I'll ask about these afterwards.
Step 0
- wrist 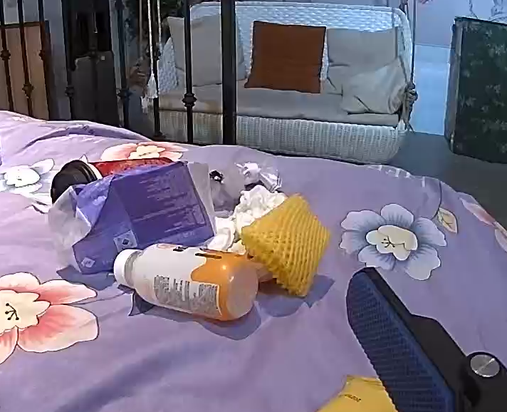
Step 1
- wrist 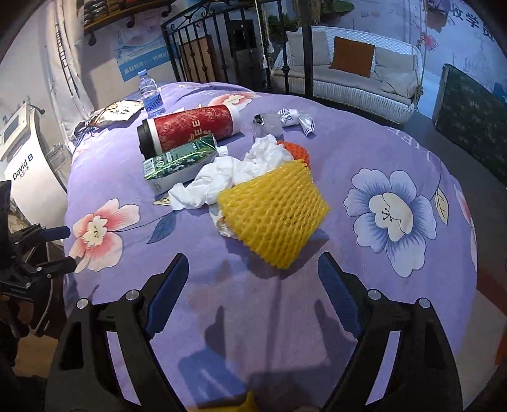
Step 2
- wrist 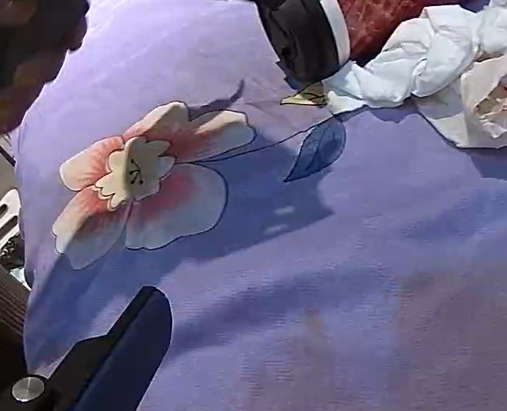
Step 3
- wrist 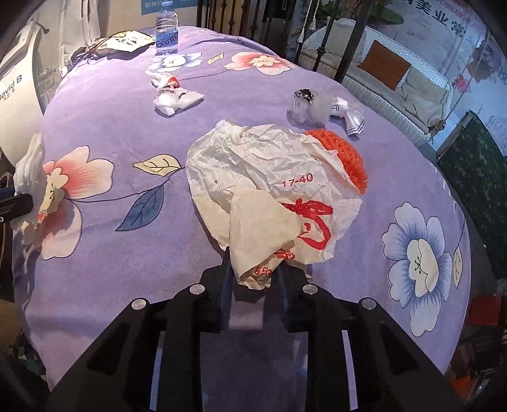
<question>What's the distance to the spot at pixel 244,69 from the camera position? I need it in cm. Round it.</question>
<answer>31 cm.</answer>
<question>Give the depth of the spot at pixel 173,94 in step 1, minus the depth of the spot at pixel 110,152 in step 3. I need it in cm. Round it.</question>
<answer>46 cm.</answer>
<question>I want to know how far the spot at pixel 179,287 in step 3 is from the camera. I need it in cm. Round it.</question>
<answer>12 cm.</answer>
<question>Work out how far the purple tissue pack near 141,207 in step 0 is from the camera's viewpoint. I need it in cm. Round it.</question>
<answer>44 cm.</answer>
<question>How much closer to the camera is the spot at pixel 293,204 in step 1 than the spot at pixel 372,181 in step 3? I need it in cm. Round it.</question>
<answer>5 cm.</answer>
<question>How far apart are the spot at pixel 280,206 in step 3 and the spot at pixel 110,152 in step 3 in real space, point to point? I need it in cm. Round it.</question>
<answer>20 cm.</answer>
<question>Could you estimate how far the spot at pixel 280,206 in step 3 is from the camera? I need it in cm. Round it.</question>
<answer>11 cm.</answer>
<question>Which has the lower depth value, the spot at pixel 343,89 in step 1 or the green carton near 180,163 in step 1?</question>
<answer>The green carton near 180,163 in step 1.</answer>
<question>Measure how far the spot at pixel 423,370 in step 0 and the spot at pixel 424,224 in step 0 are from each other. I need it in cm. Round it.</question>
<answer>48 cm.</answer>
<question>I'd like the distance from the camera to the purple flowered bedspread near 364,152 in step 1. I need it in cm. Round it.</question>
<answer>26 cm.</answer>
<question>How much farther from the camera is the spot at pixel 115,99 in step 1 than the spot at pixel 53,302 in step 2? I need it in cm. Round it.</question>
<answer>76 cm.</answer>
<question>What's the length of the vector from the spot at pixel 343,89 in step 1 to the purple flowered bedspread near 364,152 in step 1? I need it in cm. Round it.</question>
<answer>106 cm.</answer>
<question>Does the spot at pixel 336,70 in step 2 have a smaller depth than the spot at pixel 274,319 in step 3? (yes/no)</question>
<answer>No.</answer>
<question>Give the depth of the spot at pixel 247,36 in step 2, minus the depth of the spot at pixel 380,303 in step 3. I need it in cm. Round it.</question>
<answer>27 cm.</answer>
